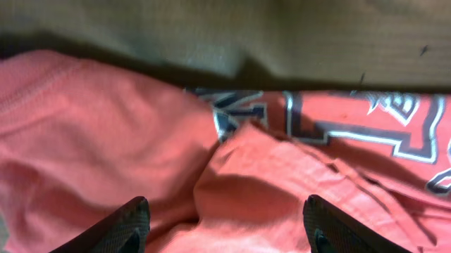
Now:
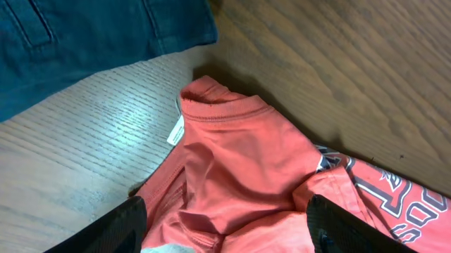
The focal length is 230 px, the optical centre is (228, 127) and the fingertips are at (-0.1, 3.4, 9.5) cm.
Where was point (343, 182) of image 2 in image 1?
[267, 147]
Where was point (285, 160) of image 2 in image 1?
[151, 142]
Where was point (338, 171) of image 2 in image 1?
[246, 134]
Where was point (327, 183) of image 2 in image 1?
[245, 156]
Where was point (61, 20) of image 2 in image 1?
out of view
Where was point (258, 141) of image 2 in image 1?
[80, 128]
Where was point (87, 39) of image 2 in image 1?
out of view
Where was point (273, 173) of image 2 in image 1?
[135, 170]
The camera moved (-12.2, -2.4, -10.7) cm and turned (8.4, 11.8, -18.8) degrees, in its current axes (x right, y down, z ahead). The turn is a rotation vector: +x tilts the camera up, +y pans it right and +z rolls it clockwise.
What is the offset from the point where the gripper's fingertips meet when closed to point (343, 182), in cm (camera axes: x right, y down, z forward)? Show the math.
In image 1: (267, 147)
Lens distortion: small
Without the rotation = (267, 147) rotated by (-8.4, -11.8, 18.8) degrees = (206, 185)
Parallax in x = 206 - 343 = -137 px
Pixels from centre = 206 - 228 = -22 px
Depth = (focal length * move right - pixels from centre * move ahead) / parallax = (230 * (-12.2) - (-22) * (-10.7)) / (-137) = (-2806 - 235.4) / (-137) = -3041.4 / (-137) = 22.2 cm
Right of the camera ~ 11.3 cm
Down from the camera ~ 5.4 cm
Offset = (right, down, depth) - fingertips = (11.3, 5.4, 22.2) - (-0.1, 3.4, 9.5) = (11.4, 2.0, 12.7) cm
Between the fingers? no
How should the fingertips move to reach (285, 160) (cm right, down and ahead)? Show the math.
In image 1: (151, 142)
Lens distortion: small
Without the rotation = (151, 142) rotated by (-8.4, -11.8, 18.8) degrees = (86, 142)
Parallax in x = 86 - 285 = -199 px
Pixels from centre = 86 - 228 = -142 px
Depth = (focal length * move right - pixels from centre * move ahead) / parallax = (230 * (-12.2) - (-142) * (-10.7)) / (-199) = (-2806 - 1519.4) / (-199) = -4325.4 / (-199) = 21.7 cm
Right of the camera = (x - centre x) * depth / focal length = (285 - 228) * 21.7 / 230 = 5.4 cm
Down from the camera = (y - centre y) * depth / focal length = (160 - 127) * 21.7 / 230 = 3.1 cm
Offset = (right, down, depth) - fingertips = (5.4, 3.1, 21.7) - (-0.1, 3.4, 9.5) = (5.5, -0.3, 12.2) cm
Between the fingers? no
